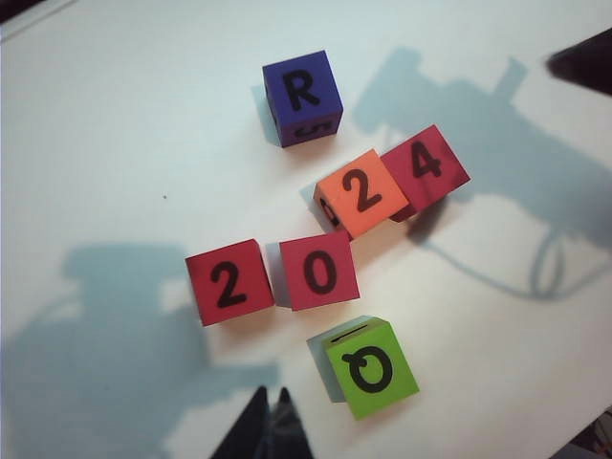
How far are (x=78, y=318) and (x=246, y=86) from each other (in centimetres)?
23.6

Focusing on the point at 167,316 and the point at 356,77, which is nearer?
the point at 167,316

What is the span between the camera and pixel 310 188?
37.1cm

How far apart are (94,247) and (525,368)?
367 mm

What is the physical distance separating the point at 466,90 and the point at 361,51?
10.0 cm

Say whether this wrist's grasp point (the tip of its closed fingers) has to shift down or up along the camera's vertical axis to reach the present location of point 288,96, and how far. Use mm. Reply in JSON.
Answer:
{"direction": "up", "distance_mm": 140}

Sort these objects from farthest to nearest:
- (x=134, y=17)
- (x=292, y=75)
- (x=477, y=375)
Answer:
(x=134, y=17), (x=477, y=375), (x=292, y=75)

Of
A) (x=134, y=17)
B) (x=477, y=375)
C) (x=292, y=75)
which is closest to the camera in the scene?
(x=292, y=75)

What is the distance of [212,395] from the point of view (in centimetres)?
34.3

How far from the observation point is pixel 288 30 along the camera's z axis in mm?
390

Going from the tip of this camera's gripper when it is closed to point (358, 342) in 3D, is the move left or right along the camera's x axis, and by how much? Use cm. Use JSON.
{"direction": "right", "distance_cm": 4.0}

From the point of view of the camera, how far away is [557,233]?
37.8 cm

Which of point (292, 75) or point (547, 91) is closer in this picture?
point (292, 75)

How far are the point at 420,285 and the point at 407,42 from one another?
0.22m

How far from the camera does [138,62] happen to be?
378mm

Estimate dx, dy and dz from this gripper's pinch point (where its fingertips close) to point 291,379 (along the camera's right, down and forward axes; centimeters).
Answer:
(-0.9, 8.1, 25.3)

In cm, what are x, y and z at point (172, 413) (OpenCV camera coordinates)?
(-11.0, 14.2, 33.9)

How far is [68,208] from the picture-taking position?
35.7 cm

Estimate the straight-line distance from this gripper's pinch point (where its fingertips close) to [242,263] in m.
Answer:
0.22

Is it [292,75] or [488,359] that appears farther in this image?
[488,359]

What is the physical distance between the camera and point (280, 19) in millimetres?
391

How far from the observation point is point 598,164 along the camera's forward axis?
388 millimetres

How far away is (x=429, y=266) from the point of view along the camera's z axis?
0.37 m

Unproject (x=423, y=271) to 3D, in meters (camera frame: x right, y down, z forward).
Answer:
(0.092, 0.034, 0.366)

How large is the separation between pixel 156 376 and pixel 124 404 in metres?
0.03

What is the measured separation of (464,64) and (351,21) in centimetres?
10.9

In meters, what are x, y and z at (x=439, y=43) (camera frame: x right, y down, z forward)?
(0.113, -0.170, 0.396)
